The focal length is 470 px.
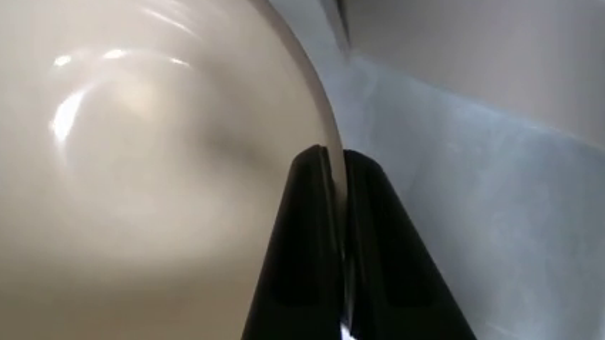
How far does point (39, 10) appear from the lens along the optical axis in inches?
5.97

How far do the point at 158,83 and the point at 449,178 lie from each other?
469 mm

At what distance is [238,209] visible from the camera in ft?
0.56

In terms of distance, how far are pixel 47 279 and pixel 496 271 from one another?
52.8 centimetres

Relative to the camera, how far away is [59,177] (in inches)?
6.93

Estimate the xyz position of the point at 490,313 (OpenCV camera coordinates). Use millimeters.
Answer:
(234, 179, 579)

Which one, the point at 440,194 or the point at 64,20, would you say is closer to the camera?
the point at 64,20

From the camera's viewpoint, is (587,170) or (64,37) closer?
(64,37)

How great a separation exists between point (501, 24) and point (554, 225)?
25.4cm

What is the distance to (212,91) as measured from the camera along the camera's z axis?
6.40 inches

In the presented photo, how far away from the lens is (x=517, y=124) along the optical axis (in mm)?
559

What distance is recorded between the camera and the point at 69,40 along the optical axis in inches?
6.30

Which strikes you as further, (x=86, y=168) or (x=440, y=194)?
(x=440, y=194)

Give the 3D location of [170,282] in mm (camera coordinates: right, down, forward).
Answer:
(-50, 42, 174)

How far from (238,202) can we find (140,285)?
0.161 feet

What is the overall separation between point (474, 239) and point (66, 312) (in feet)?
1.66

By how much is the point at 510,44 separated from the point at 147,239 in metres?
0.41

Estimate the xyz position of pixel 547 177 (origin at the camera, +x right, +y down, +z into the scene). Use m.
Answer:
(0.289, 0.008, 0.551)

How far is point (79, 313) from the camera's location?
166mm

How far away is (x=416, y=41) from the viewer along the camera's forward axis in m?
0.49

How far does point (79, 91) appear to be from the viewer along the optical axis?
171 mm
